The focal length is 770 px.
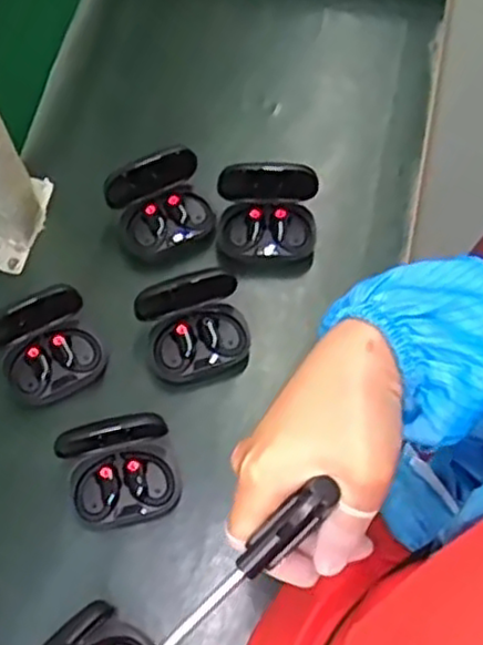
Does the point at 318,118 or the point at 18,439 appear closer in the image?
the point at 18,439

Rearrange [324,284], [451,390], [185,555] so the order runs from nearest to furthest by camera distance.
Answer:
[451,390] → [185,555] → [324,284]

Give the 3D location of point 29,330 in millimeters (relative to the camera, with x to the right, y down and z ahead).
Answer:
(-179, 8, 645)

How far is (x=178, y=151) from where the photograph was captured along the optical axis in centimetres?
67.8

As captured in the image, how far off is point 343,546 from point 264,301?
375 millimetres

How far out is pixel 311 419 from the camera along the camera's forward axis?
33.9 centimetres

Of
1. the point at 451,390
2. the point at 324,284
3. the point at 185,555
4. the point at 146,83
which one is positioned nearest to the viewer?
the point at 451,390

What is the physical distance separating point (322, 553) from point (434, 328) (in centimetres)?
11.4

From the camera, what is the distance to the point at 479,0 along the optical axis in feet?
4.911

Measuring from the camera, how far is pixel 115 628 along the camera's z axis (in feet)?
1.932

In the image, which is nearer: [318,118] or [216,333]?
[216,333]

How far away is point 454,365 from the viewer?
347 mm

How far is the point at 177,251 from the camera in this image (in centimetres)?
71.6

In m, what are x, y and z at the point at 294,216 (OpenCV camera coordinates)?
(0.047, -0.094, 0.700)

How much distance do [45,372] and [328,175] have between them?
1.071 ft

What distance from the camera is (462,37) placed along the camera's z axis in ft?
5.238

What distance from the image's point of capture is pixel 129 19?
0.790 m

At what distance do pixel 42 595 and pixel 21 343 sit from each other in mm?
209

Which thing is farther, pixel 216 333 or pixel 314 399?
pixel 216 333

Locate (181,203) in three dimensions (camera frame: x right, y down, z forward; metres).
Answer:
(-0.056, -0.108, 0.707)

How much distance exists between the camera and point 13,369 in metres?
0.641

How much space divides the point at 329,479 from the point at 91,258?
0.444 meters

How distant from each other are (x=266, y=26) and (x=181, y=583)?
570 mm
